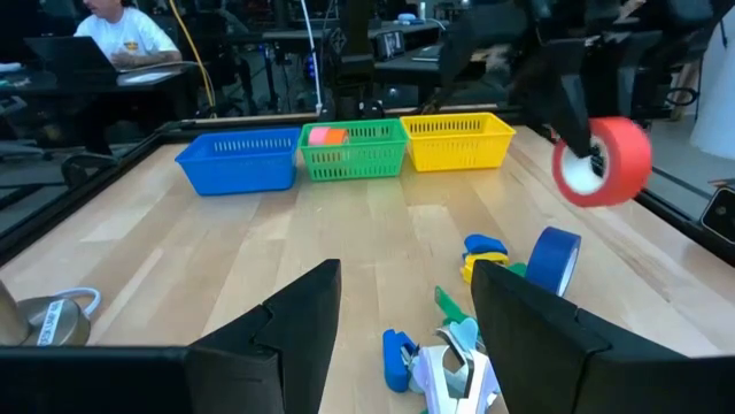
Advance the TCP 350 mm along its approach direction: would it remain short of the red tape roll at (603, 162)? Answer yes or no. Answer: No
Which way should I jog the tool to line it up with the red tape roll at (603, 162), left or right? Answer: Right
